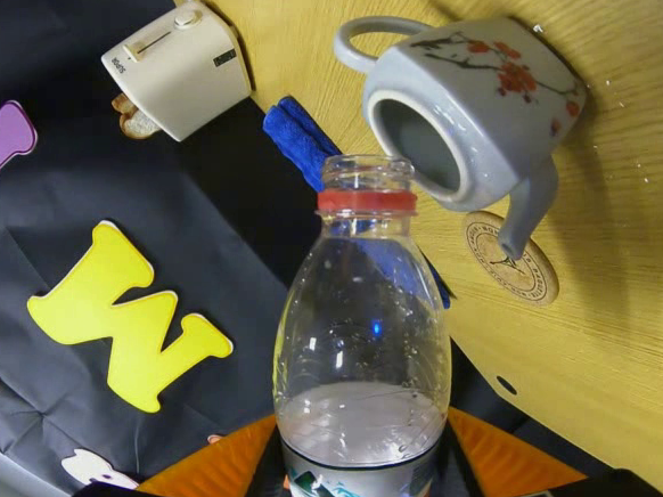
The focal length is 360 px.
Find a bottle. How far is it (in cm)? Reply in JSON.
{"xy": [362, 368], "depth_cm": 9.9}
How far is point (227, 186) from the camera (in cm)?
56.7
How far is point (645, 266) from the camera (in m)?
0.145
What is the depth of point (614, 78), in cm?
8.6
